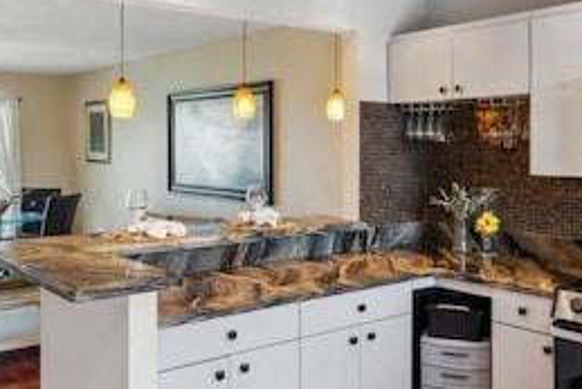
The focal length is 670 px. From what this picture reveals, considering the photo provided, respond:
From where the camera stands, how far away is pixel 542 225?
3.37 metres

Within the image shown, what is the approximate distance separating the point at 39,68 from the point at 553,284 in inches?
276

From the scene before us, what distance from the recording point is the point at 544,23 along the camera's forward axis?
9.70 ft

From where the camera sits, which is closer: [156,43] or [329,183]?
[329,183]

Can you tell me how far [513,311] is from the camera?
281 cm

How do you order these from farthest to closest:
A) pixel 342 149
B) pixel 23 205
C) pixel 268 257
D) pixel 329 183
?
pixel 23 205 > pixel 329 183 > pixel 342 149 > pixel 268 257

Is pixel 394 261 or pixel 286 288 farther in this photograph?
pixel 394 261

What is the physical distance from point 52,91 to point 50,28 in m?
3.57

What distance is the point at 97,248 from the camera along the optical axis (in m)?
2.76

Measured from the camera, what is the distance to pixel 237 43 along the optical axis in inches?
218

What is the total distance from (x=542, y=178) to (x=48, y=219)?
4.25 metres

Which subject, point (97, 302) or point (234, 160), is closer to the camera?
point (97, 302)

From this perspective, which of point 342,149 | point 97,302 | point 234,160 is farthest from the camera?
point 234,160

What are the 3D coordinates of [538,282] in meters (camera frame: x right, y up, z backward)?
(1.07, -0.38, -2.82)

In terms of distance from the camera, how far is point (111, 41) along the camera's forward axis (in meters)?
6.02

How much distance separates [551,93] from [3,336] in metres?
3.88

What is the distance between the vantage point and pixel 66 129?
29.3 ft

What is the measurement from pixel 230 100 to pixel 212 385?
3.50 metres

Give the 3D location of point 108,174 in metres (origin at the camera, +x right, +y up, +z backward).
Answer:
(-2.12, 0.24, -7.98)

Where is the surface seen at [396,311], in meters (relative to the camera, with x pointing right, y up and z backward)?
(0.49, -0.53, -3.03)

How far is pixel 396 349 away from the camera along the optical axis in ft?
9.95

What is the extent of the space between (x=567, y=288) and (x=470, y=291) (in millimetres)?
492

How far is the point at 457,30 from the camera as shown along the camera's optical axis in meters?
3.33
